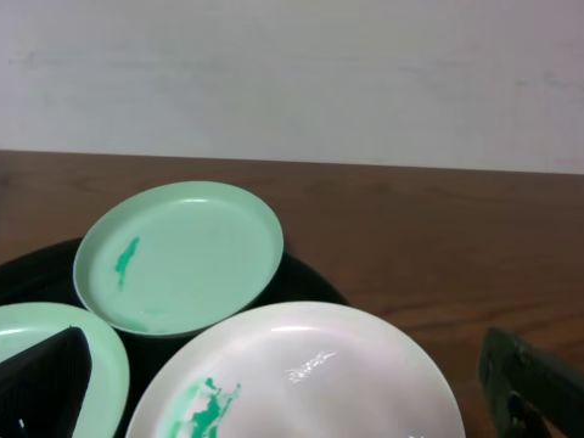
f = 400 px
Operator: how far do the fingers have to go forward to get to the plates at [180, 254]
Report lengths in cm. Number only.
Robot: 25.4
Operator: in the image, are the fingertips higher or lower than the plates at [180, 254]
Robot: lower
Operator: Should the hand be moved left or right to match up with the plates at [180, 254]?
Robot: left
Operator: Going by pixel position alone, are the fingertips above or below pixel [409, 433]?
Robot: above
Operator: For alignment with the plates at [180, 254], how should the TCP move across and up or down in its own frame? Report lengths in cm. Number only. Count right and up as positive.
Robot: -9.4, -11.7
